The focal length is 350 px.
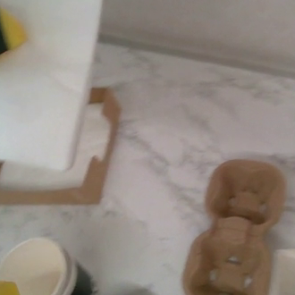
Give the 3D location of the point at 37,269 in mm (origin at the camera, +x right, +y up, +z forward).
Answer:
(-133, -149, 439)

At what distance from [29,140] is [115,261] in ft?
0.856

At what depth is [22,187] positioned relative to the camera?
0.637 metres

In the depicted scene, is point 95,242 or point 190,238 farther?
point 95,242

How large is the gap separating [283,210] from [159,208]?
189 mm

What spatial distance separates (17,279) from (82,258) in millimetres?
121

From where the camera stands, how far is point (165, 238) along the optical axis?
51.8 cm

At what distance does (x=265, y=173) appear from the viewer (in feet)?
1.576

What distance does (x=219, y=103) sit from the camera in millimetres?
633

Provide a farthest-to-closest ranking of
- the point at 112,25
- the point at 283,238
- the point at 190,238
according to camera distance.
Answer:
1. the point at 112,25
2. the point at 190,238
3. the point at 283,238

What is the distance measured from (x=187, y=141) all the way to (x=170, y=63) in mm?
203

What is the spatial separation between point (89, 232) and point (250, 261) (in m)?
0.254

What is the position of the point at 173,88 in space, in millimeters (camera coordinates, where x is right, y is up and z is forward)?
(52, 115, 688)

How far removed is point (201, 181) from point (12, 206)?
33.3cm

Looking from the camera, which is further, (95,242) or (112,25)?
(112,25)

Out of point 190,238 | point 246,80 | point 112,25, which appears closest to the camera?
point 190,238

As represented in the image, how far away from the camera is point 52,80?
1.142 feet

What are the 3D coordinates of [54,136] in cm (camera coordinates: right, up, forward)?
(-8.4, 1.0, 33.7)

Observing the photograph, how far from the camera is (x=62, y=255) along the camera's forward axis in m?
0.411

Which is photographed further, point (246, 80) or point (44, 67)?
point (246, 80)

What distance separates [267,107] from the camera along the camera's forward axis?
59.7cm

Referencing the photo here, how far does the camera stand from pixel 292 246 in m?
0.453

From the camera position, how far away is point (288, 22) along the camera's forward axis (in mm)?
558
